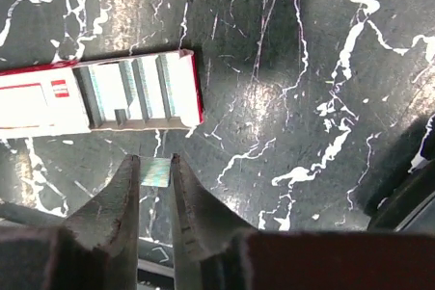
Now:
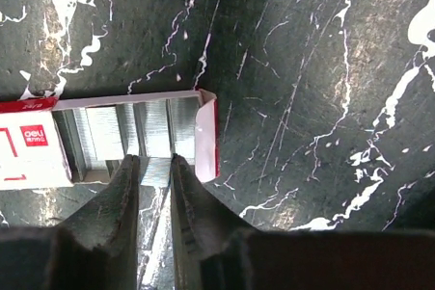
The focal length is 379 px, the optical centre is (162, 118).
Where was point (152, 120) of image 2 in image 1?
[147, 76]
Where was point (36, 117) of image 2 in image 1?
[61, 73]
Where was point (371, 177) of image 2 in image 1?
[339, 127]
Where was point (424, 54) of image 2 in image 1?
[365, 11]
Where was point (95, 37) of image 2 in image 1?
[102, 10]
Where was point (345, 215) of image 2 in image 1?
[322, 165]
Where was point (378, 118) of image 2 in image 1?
[335, 70]
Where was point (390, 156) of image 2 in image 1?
[352, 106]
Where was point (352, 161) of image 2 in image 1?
[319, 111]
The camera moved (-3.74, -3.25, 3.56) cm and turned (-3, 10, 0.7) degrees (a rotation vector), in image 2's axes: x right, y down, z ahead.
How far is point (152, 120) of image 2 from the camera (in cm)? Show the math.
In image 1: (147, 76)
Lens distortion: small
Corrected for the turn = (147, 76) rotated by (3, -10, -0.7) degrees = (79, 55)
Shift in x = 79 - 152 = -73 px
Pixels from centre = 79 - 162 = -83 px
Depth = (focal length * move right - pixels from centre * move ahead) / shift = (379 * (-3.74) - (-83) * 3.56) / (-73) = (-1417.46 - (-295.48)) / (-73) = -1121.98 / (-73) = 15.4 cm
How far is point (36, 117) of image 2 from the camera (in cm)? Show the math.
In image 1: (61, 73)
Lens distortion: small
Corrected for the turn = (61, 73) rotated by (3, -10, -0.7) degrees = (-16, 51)
Shift in y = 51 - 117 = -66 px
Pixels from centre = 51 - 118 = -67 px
Depth = (focal length * move down - pixels from centre * move ahead) / shift = (379 * (-3.25) - (-67) * 3.56) / (-66) = (-1231.75 - (-238.52)) / (-66) = -993.23 / (-66) = 15.0 cm
